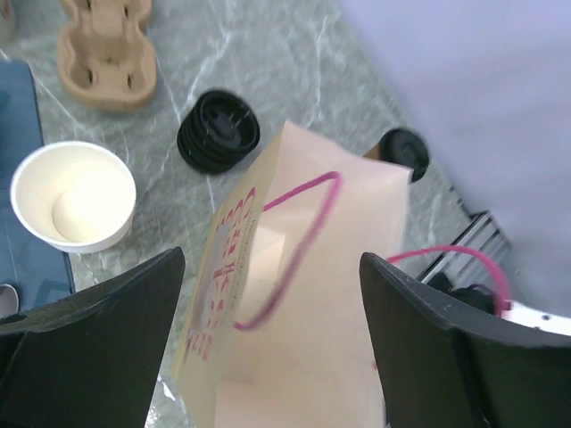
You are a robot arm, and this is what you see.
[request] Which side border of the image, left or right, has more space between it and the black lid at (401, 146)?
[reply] left
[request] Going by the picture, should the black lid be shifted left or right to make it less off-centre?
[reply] left
